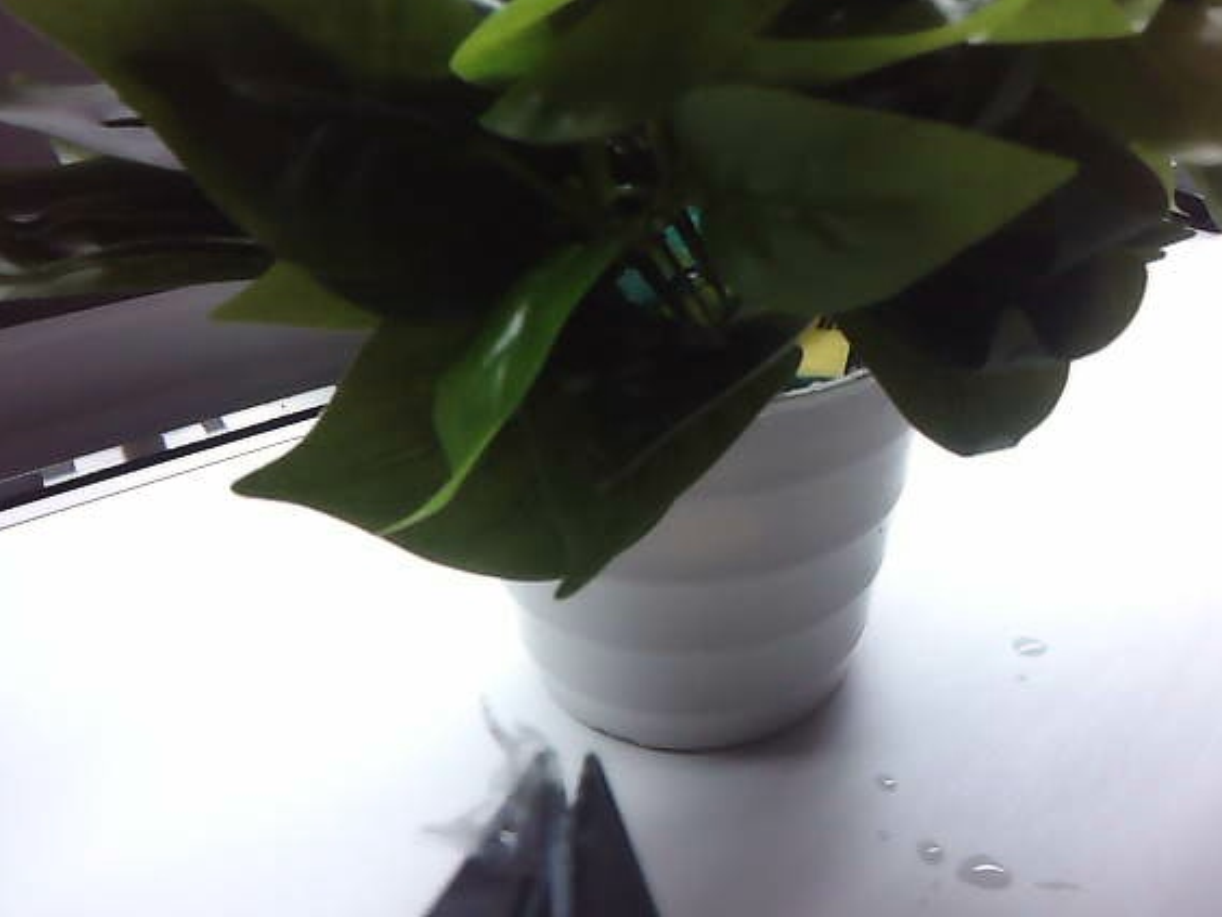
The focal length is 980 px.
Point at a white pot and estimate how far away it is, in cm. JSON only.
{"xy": [726, 551], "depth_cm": 25.8}
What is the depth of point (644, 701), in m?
0.29
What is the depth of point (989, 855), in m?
0.27
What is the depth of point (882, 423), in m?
0.25
